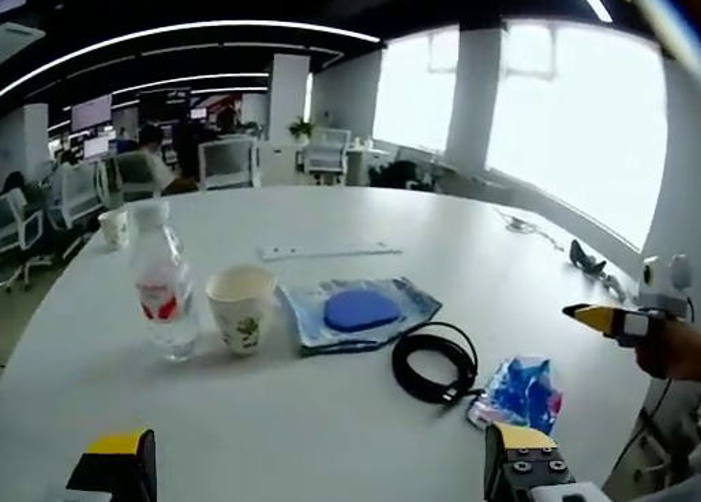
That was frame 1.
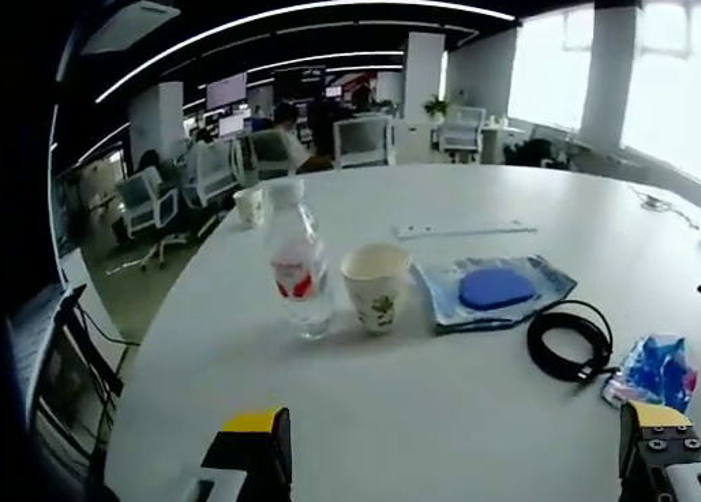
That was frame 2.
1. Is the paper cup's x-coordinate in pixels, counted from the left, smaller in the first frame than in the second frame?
Yes.
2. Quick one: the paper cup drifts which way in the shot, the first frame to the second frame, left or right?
Right.
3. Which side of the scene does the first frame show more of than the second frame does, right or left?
Right.
